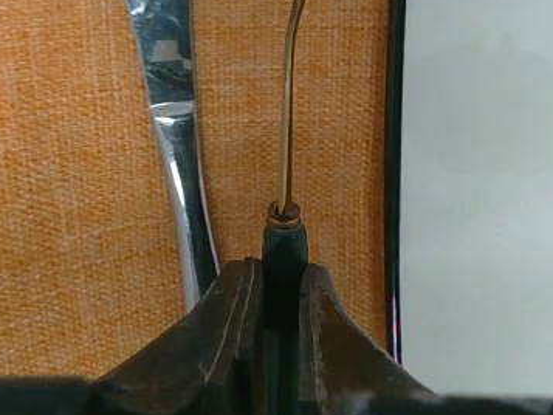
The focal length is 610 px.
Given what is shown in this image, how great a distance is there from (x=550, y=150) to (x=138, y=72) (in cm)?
11.8

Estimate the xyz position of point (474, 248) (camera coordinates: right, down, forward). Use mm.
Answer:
(60, 12, 180)

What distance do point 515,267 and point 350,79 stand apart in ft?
0.26

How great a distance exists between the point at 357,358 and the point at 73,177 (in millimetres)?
101

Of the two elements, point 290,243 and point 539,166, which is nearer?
point 290,243

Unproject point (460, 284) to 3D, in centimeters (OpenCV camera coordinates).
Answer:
(5.6, 2.3, 18.3)

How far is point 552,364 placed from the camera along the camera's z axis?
0.643 feet

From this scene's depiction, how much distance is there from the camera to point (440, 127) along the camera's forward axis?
6.59 inches

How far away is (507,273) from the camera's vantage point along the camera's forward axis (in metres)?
0.18

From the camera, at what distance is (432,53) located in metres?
0.16

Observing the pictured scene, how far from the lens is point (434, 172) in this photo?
17.1 cm

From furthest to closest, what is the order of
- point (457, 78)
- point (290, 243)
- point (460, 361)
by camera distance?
point (460, 361)
point (457, 78)
point (290, 243)

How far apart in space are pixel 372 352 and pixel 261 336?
0.02 metres

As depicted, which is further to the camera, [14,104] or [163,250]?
[163,250]

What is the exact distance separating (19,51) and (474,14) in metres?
0.12

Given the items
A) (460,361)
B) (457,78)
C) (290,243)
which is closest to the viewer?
(290,243)

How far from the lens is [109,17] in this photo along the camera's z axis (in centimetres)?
15.0

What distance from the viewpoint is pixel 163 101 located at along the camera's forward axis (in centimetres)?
15.7

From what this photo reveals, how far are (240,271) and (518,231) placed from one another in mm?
95

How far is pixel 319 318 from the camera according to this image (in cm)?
10.2

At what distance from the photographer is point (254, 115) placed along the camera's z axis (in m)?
0.16

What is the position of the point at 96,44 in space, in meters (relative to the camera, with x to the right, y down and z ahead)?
(-0.044, -0.040, 0.151)

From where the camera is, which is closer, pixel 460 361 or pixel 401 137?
pixel 401 137
